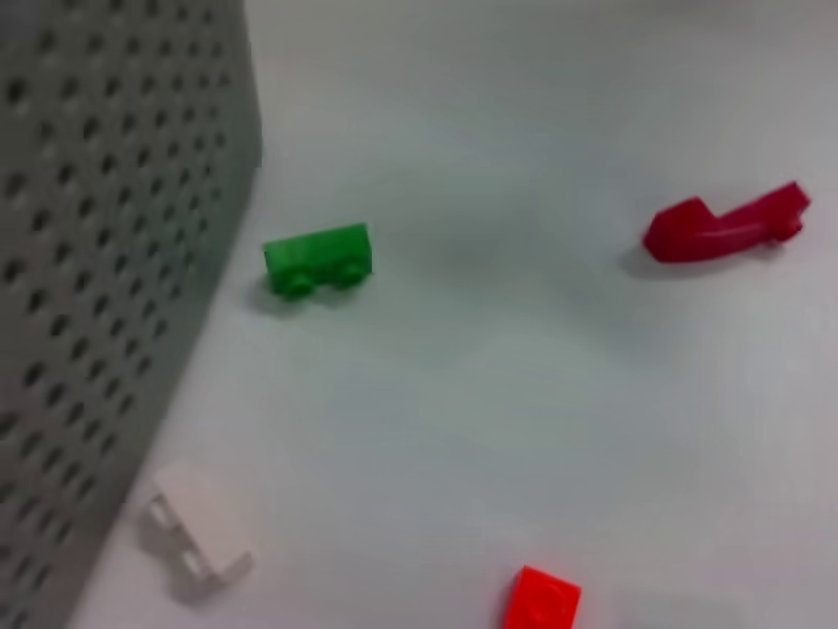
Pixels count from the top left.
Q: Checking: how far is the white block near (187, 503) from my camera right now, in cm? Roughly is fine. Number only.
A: 20
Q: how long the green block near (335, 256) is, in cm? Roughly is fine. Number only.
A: 3
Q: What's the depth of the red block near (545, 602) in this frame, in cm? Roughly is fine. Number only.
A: 20
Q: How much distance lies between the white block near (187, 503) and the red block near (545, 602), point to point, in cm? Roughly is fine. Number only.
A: 9
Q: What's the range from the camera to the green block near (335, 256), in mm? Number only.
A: 235
